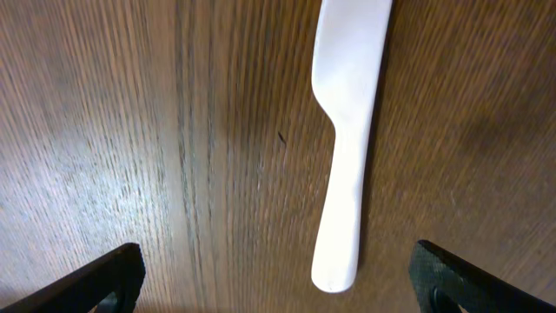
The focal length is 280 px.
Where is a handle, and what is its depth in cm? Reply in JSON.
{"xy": [336, 247], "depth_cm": 13.8}
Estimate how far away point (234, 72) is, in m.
0.101
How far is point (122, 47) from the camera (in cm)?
9.8
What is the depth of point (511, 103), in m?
0.103
